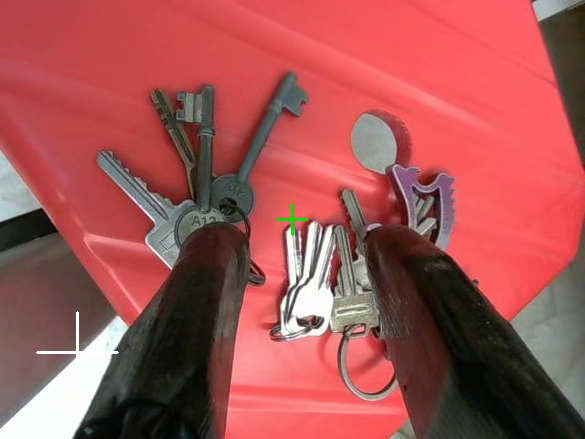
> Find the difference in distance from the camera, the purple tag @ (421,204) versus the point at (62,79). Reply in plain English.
Something like 4.9 cm.
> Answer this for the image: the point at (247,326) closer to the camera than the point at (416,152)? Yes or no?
Yes.
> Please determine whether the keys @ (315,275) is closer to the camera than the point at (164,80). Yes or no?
No.
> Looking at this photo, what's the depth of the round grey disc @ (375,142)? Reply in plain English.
Approximately 15.9 cm.
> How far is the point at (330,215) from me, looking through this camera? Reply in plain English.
Approximately 15.3 cm.
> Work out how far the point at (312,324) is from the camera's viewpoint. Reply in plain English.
Maybe 15.2 cm.
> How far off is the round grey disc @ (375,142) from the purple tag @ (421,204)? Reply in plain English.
That's roughly 3.6 cm.
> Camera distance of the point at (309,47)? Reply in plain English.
That's 14.6 cm.
